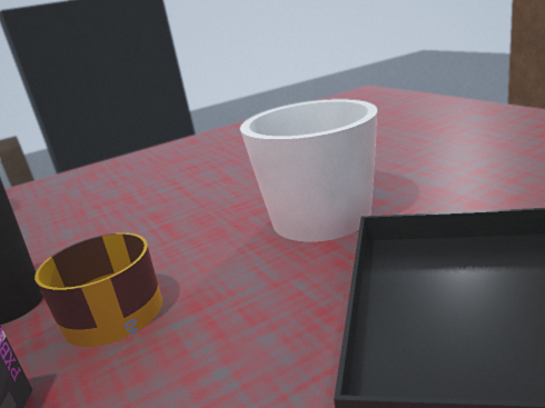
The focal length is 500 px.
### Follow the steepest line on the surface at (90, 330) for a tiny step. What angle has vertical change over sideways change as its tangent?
88°

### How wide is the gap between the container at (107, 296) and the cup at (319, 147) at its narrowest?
6.6 cm

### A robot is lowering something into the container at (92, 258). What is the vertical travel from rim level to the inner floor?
2.2 cm

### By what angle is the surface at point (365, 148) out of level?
83°

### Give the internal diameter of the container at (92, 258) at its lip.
4.3 cm

